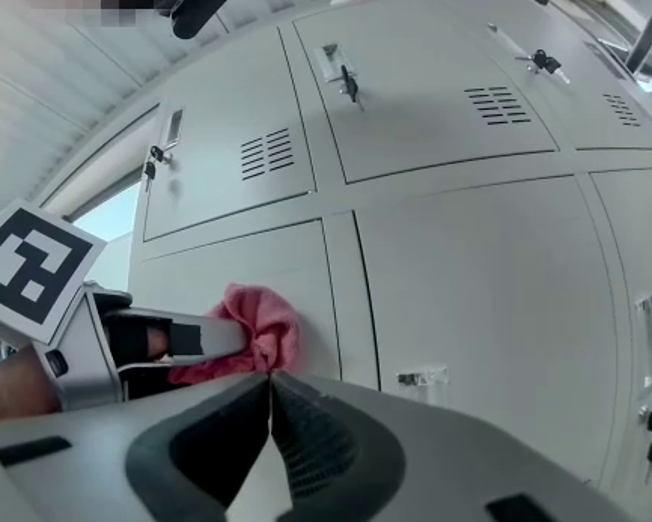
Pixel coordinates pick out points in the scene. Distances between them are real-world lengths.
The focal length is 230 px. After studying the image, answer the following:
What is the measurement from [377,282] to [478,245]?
0.318 feet

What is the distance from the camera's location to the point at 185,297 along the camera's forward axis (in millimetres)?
228

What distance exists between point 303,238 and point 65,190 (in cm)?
252.7

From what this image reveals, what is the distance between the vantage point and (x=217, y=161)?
0.268 metres

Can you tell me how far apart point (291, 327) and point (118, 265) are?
5.633 ft

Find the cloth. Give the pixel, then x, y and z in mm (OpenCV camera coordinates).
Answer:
(256, 328), at (-54, 55, 172)

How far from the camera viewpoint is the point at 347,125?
246 mm

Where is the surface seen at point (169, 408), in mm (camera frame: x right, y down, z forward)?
(-50, 51, 57)

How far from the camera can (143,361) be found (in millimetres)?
97

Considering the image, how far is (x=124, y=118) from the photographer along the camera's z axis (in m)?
0.994

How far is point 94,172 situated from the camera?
45.80 inches

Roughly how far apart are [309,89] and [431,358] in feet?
1.122

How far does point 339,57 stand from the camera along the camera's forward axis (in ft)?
0.913

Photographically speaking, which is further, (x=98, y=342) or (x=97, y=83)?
(x=97, y=83)

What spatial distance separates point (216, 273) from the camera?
0.229 meters

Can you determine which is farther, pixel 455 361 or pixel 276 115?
pixel 276 115

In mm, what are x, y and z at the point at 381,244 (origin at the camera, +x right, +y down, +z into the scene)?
(50, -15, 208)

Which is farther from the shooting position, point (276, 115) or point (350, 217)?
point (276, 115)
